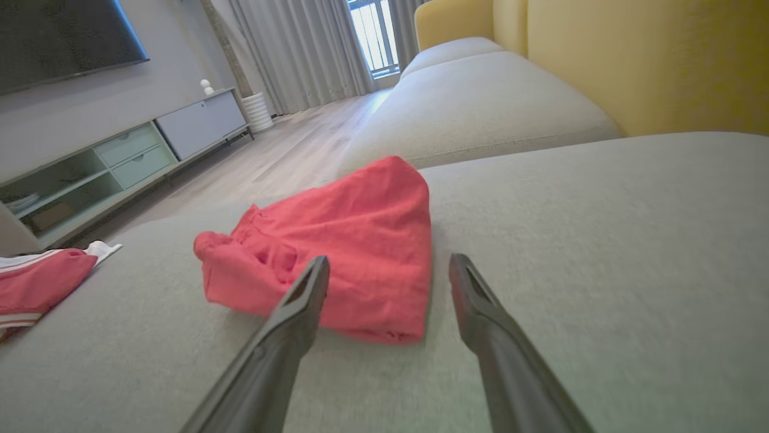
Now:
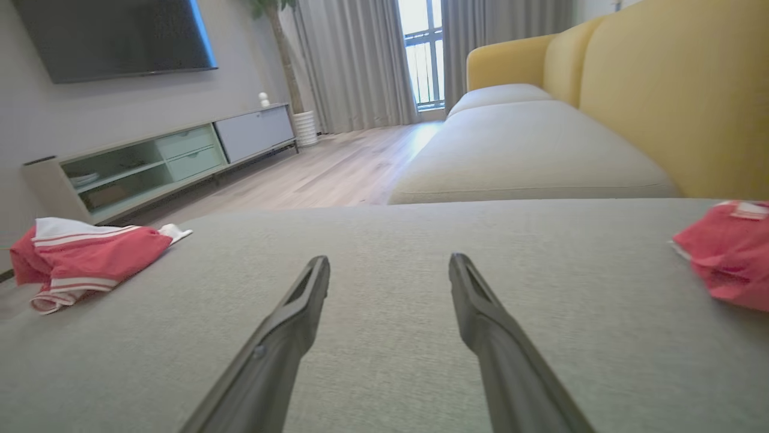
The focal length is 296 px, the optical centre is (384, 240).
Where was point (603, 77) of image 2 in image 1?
[546, 20]
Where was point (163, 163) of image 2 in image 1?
[107, 172]
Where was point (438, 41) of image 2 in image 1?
[384, 1]
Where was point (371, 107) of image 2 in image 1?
[324, 81]
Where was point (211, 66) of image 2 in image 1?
[143, 58]
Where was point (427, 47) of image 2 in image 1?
[373, 9]
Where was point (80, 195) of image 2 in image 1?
[22, 219]
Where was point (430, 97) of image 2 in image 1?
[384, 63]
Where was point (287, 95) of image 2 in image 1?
[232, 79]
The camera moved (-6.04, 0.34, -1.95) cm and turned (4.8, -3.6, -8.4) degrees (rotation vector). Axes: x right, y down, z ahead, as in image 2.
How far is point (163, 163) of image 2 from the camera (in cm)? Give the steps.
Match in image 1: (107, 172)
Lens distortion: too large to triangulate
Depth ≈ 191.0 cm
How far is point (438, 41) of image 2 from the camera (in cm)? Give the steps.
Match in image 1: (384, 1)
Lens distortion: small
Without the rotation = (384, 1) rotated by (-4.8, 3.6, 8.4) degrees = (433, 42)
Parallax in x = 433 - 438 = -5 px, too small to triangulate
Depth ≈ 329.4 cm
